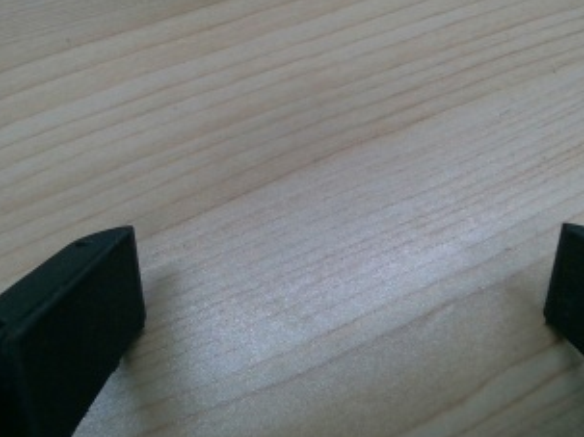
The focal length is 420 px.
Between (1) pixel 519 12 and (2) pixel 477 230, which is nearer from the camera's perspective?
(2) pixel 477 230

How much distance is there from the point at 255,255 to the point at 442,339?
6.0 centimetres

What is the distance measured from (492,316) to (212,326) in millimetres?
82

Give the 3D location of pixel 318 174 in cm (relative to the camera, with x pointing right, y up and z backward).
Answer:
(0.9, 1.5, -14.3)

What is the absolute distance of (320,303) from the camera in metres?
0.12

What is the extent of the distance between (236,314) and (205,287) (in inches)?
0.50

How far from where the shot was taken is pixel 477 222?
0.14 m

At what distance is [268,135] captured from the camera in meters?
0.15

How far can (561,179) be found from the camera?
0.14m

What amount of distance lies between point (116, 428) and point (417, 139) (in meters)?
0.13

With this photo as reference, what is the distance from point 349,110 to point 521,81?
0.07m

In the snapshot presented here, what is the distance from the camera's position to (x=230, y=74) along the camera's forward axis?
6.45 inches

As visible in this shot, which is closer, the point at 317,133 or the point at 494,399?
the point at 494,399

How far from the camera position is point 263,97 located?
0.521 ft

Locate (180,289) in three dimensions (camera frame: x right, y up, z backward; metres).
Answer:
(-0.034, -0.021, -0.126)

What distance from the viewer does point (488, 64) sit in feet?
0.54

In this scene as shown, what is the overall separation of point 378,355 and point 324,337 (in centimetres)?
1.6

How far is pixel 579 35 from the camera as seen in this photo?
0.561ft

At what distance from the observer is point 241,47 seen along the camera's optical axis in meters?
0.17

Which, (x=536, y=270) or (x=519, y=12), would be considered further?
(x=519, y=12)

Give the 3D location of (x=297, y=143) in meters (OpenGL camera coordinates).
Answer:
(0.002, 0.027, -0.149)
